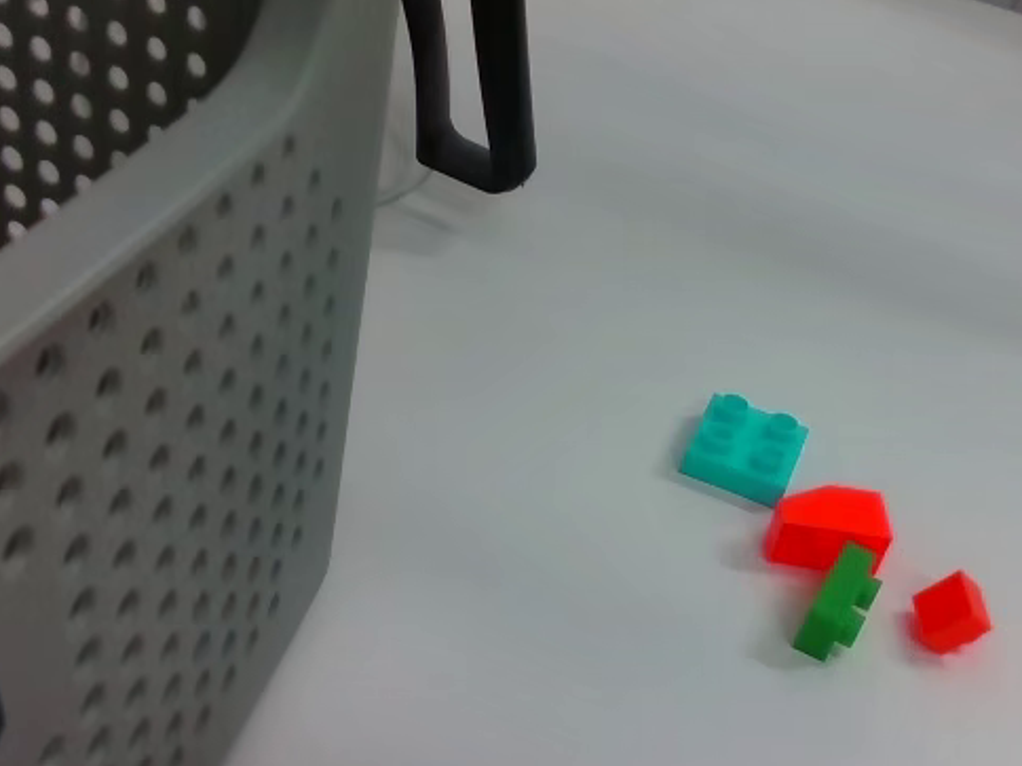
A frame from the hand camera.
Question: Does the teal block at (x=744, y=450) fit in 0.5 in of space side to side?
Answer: no

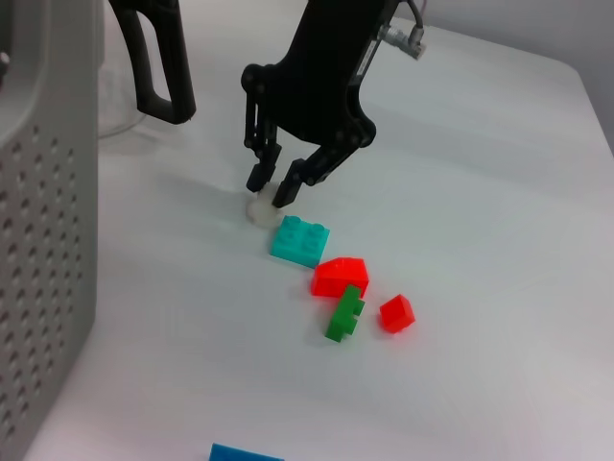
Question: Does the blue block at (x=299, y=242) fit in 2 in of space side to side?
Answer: yes

